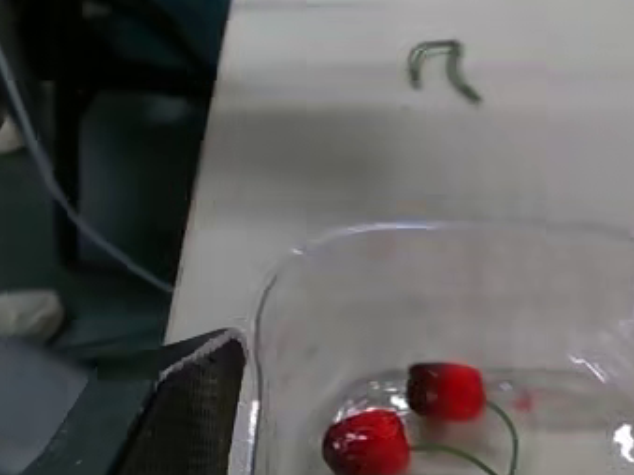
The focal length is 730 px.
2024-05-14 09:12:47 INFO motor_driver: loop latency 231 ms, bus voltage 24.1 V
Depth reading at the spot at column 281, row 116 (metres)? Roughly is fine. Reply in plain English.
From the viewpoint of this photo, the spot at column 281, row 116 is 0.42 m away.
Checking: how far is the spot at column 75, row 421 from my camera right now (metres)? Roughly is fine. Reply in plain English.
From where the picture was taken, the spot at column 75, row 421 is about 0.07 m away.
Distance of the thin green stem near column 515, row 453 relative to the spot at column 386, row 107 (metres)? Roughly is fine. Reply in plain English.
The distance separating the spot at column 386, row 107 and the thin green stem near column 515, row 453 is roughly 0.21 m.
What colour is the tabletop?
White or off-white
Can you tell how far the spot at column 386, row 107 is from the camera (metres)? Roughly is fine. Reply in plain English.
The z-distance from the camera to the spot at column 386, row 107 is 0.42 m.
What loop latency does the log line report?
231 ms
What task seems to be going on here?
Handling cherries in a clear container
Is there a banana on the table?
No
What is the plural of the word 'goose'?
Geese
